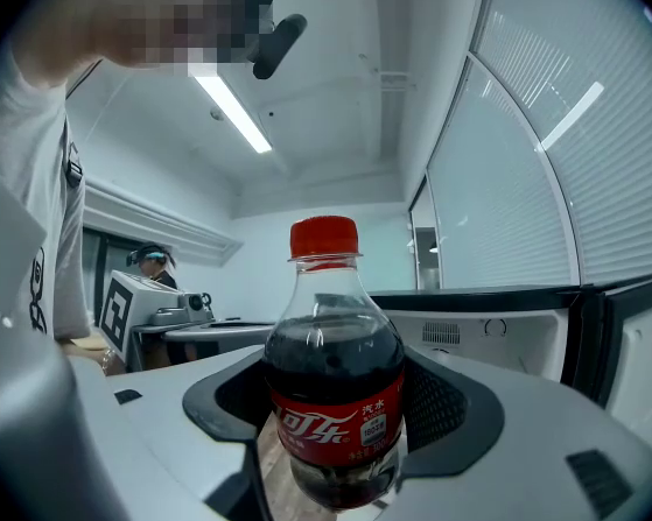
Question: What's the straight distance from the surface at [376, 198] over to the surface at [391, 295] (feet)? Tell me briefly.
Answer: Roughly 7.9 ft in a straight line.

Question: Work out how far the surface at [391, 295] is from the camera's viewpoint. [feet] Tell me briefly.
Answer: Somewhere near 0.8 ft.

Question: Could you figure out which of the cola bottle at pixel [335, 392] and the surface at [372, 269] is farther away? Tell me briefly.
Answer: Farther: the surface at [372, 269]

